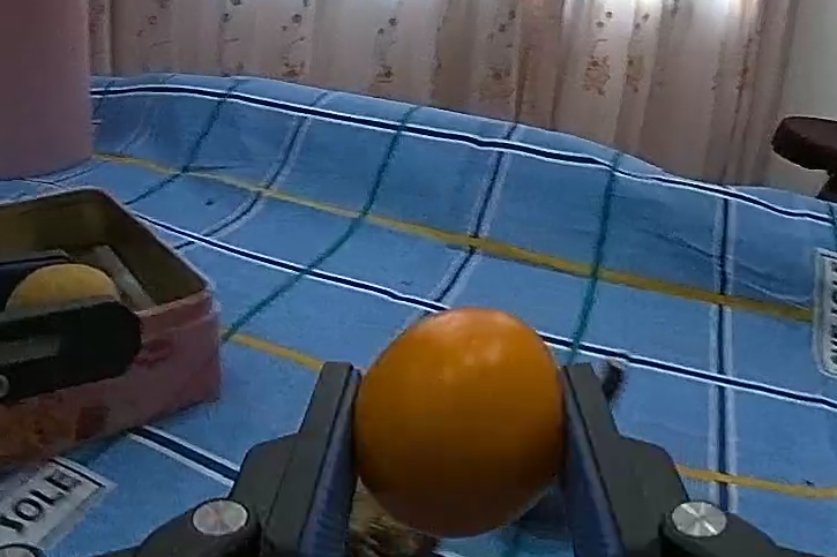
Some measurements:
> Assuming identical actual sizes, which would cover more pixels: the tall pink jug or the orange located at (458, 413)?
the orange
> Hauling the tall pink jug over to the orange located at (458, 413), which side of the tall pink jug is the leading side, right or left?
right
> Swinging the camera left or right: which one points it more at the tall pink jug?
left
> Which of the orange located at (458, 413) or the tall pink jug would a wiper moving upward from the image's bottom border reach sooner?
the orange
